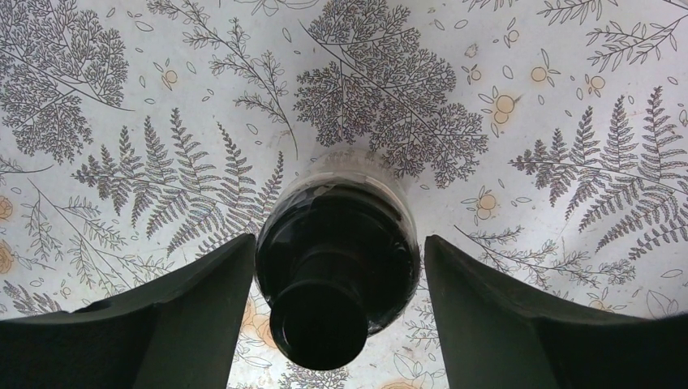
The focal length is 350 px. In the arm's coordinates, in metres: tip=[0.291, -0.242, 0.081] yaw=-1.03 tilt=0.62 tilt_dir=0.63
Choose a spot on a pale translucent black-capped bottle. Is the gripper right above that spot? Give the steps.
Pale translucent black-capped bottle: at (337, 257)
Where the gripper would land: (339, 243)
Offset right in the image ≈ 0.003 m
Offset up in the image ≈ 0.016 m, ignoring height (the point only appears below the landing spot because of the viewpoint)
Image right, in the arm's axes = (cos(yaw), sin(yaw)) = (cos(-1.03), sin(-1.03)) = (0.515, -0.857)
Image up, in the arm's axes = (-sin(yaw), cos(yaw)) = (0.857, 0.515)
Move = offset right * image right + offset up * image up = 0.003 * (0.515, -0.857) + 0.016 * (0.857, 0.515) = (0.015, 0.006) m
Target = tip + move = (0.291, -0.242) + (0.015, 0.006) = (0.306, -0.236) m
Distance to move = sqrt(0.015^2 + 0.006^2) = 0.016 m
Lined up (within 0.02 m)? 0.016 < 0.02, so yes
